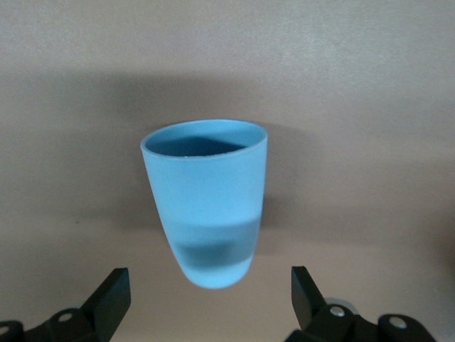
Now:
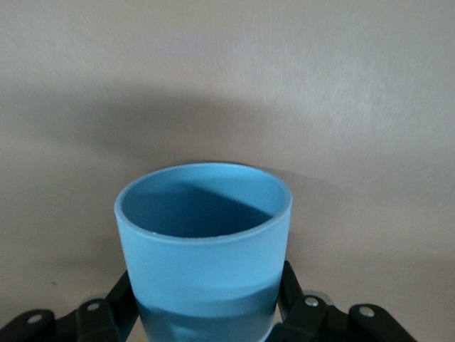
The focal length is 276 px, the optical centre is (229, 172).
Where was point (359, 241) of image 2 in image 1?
[317, 154]
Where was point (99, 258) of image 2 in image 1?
[108, 195]
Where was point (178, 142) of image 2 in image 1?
[156, 87]
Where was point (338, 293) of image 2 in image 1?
[307, 200]
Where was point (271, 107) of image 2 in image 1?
[227, 46]
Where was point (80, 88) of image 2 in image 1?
[68, 51]
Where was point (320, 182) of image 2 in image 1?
[278, 106]
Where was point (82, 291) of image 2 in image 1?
[100, 224]
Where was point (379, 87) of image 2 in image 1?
[316, 16]
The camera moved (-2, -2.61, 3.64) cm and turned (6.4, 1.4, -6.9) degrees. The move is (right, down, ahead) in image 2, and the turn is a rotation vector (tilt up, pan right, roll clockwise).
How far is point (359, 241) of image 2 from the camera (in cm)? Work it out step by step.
Same point in image 1: (317, 154)
Lens distortion: small
Corrected for the turn = (317, 154) rotated by (-6.4, -1.4, 6.9) degrees = (309, 195)
Parallax in x = 309 − 359 = -50 px
Pixels from centre = 309 − 229 = 80 px
Depth = (focal length × move right − pixels from centre × move ahead) / parallax = (276 × (-2) − 80 × 3.64) / (-50) = (-552 − 291.2) / (-50) = -843.2 / (-50) = 16.9 cm
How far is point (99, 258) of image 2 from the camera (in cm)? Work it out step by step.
Same point in image 1: (108, 195)
Lens distortion: small
Corrected for the turn = (108, 195) rotated by (-6.4, -1.4, 6.9) degrees = (94, 211)
Parallax in y = 211 − 258 = -47 px
Pixels from centre = 211 − 172 = 39 px
Depth = (focal length × move down − pixels from centre × move ahead) / parallax = (276 × (-2.61) − 39 × 3.64) / (-47) = (-720.36 − 141.96) / (-47) = -862.32 / (-47) = 18.3 cm
